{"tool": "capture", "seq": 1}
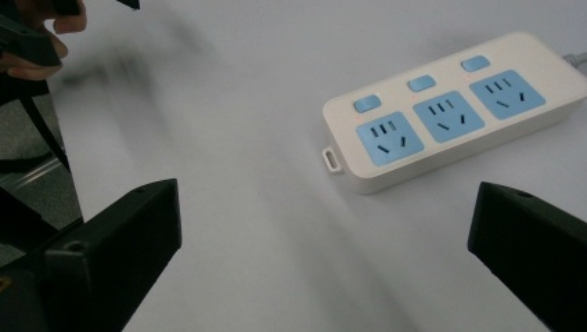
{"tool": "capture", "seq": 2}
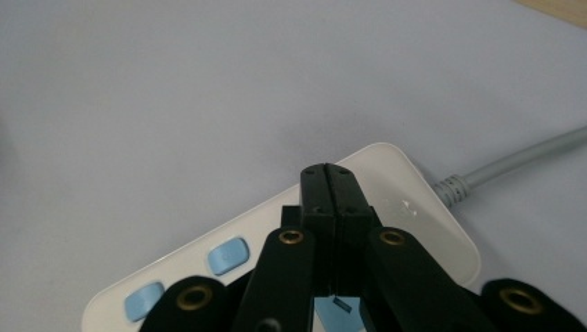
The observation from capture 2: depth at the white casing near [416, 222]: 0.124 metres.
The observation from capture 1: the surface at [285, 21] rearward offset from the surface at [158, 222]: 0.241 metres.
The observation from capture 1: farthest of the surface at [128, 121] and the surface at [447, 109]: The surface at [128, 121].
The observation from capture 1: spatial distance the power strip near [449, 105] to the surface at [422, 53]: 0.087 metres.
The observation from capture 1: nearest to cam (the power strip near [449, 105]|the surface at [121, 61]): The power strip near [449, 105].
